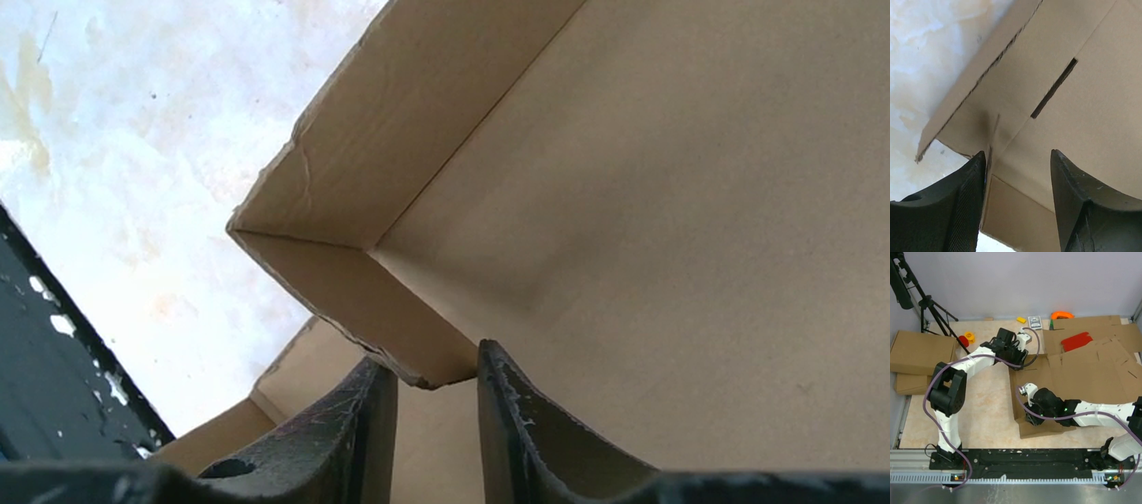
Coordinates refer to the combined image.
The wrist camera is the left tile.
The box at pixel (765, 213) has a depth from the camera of 16.2cm.
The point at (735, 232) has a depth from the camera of 16.4cm.
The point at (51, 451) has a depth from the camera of 22.6cm.
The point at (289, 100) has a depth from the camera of 19.4cm.
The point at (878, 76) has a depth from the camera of 15.3cm.
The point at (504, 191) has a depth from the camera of 17.9cm.
